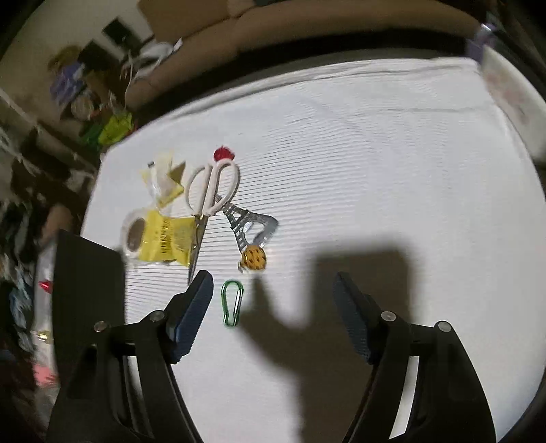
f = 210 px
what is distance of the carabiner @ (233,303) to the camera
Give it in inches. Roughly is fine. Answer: 7 inches.
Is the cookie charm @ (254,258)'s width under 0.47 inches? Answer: Nope.
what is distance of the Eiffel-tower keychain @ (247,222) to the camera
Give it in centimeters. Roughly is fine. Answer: 20 centimeters.
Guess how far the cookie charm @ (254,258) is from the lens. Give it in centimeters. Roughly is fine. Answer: 18 centimeters.
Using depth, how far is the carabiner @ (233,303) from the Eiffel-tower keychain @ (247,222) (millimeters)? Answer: 79 millimeters.
